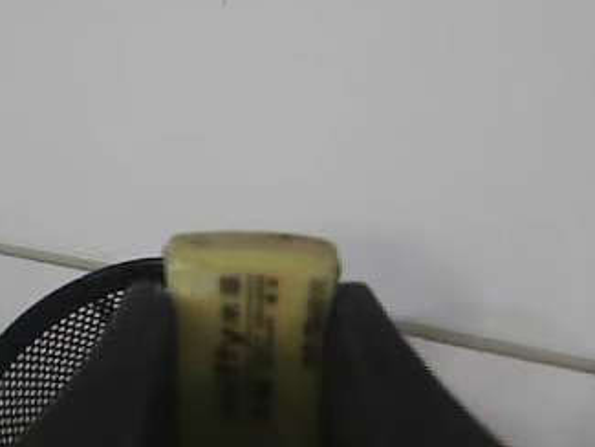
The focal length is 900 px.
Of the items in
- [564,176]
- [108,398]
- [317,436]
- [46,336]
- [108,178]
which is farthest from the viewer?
[108,178]

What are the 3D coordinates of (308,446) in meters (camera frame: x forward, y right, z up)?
(0.110, 0.001, -0.026)

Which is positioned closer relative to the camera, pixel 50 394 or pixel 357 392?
pixel 357 392

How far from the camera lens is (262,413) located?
0.108 meters

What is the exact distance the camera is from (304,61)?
1.341 ft

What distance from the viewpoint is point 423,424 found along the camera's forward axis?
8.6 centimetres

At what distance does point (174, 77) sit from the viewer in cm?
41.8

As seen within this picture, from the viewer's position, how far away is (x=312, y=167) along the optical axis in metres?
0.368

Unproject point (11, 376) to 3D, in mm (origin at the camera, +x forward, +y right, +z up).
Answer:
(219, -68, -36)

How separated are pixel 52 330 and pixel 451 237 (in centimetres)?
16.4

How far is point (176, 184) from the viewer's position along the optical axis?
0.376m

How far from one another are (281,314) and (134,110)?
0.318 metres

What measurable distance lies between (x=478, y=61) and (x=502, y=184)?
69mm

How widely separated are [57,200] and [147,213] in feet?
0.143

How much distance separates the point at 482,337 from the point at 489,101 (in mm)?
109

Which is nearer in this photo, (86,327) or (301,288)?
(301,288)

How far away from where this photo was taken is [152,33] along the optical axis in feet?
1.449

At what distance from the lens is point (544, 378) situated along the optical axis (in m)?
0.296

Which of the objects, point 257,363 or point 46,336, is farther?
point 46,336

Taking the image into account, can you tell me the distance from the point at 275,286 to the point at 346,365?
0.045 ft

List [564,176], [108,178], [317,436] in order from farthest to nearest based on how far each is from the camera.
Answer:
1. [108,178]
2. [564,176]
3. [317,436]

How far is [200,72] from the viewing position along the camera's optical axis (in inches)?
16.44

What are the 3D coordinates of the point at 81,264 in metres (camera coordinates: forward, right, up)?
(0.361, -0.087, -0.016)
